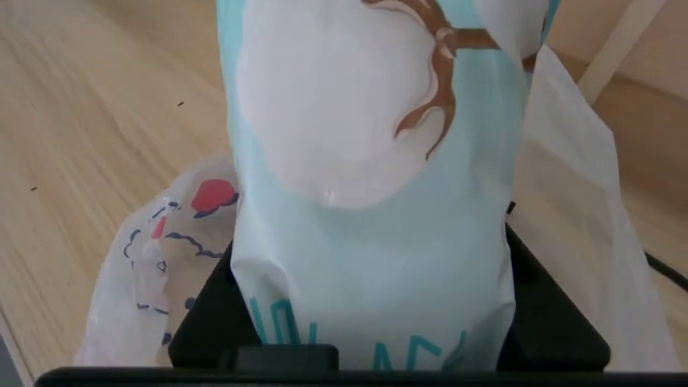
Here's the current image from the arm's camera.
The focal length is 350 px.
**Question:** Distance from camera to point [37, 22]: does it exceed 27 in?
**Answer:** Nope.

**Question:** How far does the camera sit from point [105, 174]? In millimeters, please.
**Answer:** 300 mm.

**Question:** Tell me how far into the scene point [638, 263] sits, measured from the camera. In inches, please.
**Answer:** 9.7 in.

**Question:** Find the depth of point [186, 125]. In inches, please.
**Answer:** 13.5 in.

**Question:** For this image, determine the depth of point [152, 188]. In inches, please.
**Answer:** 11.6 in.

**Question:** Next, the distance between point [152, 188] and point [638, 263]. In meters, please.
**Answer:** 0.373 m.

